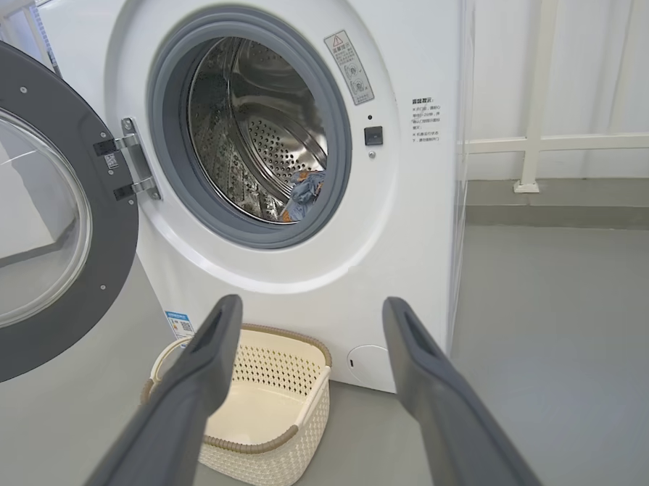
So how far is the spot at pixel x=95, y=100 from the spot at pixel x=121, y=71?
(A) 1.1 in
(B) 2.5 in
B

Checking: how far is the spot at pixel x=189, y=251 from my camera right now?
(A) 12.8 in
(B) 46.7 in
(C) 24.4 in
C

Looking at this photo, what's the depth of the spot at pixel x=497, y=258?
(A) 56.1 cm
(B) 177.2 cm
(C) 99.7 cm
C

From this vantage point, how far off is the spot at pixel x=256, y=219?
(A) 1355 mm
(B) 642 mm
B

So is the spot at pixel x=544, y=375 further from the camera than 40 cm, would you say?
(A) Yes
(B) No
A

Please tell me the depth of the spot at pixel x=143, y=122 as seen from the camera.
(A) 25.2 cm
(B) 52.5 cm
B

